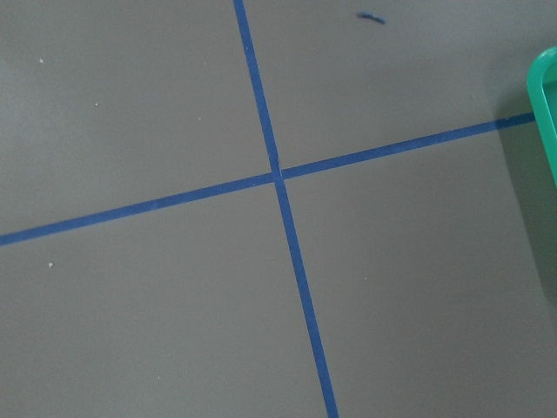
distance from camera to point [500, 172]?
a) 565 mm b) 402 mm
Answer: b
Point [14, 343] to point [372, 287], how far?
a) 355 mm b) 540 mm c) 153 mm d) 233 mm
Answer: a
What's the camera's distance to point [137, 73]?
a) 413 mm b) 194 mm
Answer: a
